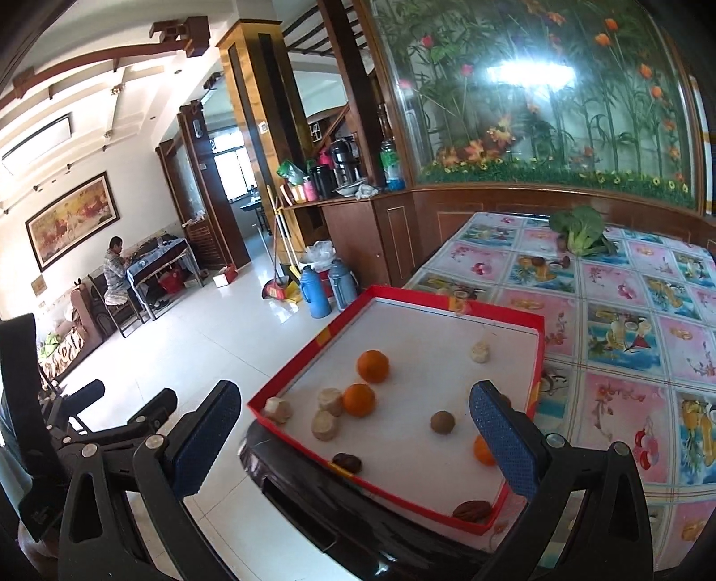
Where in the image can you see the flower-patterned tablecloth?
(627,313)

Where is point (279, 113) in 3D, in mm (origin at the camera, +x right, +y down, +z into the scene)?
(-600, -1499, 1756)

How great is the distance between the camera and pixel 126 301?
8.925 feet

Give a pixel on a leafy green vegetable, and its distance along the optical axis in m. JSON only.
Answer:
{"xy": [579, 232], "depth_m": 0.403}

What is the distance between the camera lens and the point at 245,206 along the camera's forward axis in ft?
14.005

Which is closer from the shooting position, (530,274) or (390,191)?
(530,274)

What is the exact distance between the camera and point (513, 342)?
298mm

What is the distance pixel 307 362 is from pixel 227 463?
3.596ft

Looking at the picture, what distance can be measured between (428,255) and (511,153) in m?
0.824

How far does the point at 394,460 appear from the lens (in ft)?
0.693

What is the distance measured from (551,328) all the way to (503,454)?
1.006 ft

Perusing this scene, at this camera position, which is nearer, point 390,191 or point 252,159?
point 390,191

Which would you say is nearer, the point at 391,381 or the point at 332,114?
the point at 391,381

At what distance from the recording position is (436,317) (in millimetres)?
372

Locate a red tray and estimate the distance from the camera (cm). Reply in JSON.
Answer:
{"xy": [452, 303], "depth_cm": 35.8}

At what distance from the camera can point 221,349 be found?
1892mm

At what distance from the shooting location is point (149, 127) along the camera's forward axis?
291.9 centimetres

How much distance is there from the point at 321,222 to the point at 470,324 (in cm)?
209.6

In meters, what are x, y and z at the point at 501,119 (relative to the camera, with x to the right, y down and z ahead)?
(0.743, -0.926, 1.015)

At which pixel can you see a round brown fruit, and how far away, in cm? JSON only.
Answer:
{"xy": [442, 421], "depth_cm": 21.8}

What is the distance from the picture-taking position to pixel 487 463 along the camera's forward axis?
0.578 ft
